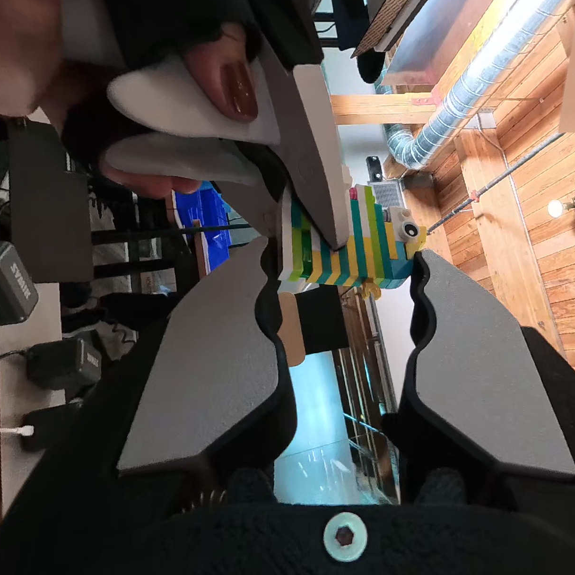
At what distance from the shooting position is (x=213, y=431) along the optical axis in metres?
0.071

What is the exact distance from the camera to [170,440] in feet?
0.233

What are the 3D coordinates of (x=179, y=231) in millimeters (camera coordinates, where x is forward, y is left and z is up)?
(1722, 442, 246)

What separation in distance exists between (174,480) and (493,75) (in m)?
2.814

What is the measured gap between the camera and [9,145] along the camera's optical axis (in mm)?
615

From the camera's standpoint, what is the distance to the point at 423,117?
3.192m

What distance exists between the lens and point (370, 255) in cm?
13.0

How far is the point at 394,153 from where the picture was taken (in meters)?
3.506

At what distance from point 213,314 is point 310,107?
0.068m

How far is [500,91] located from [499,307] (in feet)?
12.448

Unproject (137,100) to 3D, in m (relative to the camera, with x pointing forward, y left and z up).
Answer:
(0.101, 0.036, 0.047)

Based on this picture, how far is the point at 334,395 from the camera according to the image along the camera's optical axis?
160.59 inches

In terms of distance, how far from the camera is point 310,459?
3888 millimetres

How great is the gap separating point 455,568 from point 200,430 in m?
0.045

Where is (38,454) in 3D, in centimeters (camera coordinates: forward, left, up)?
(54.0, 30.1, -20.5)

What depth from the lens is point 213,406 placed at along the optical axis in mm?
76
